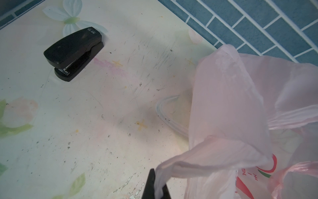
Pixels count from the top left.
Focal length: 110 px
the glossy black stapler @ (74, 53) longest dimension (mm):
101
the glossy black stapler @ (74, 53) camera depth (mm):
182
